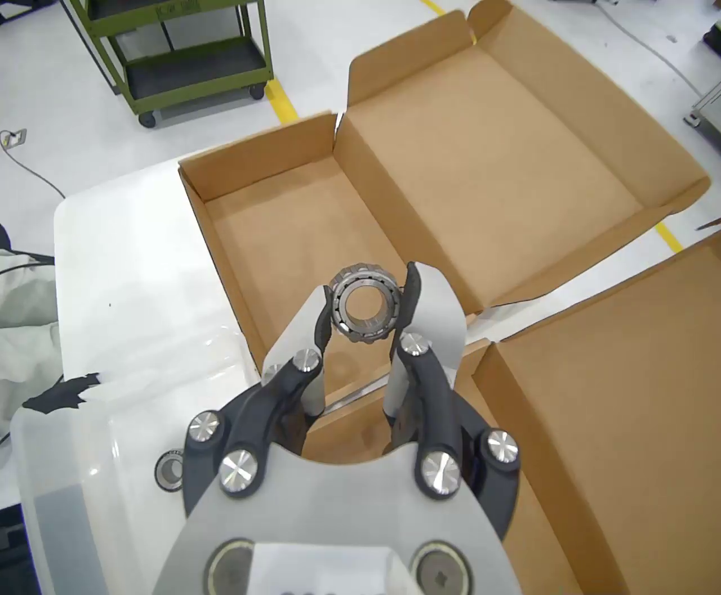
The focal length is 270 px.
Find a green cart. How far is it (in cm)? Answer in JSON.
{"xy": [159, 81], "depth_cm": 112.4}
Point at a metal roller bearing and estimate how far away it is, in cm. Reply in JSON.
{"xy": [376, 327], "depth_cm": 12.9}
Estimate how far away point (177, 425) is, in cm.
27.5
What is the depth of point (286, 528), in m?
0.050
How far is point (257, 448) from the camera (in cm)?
6.2
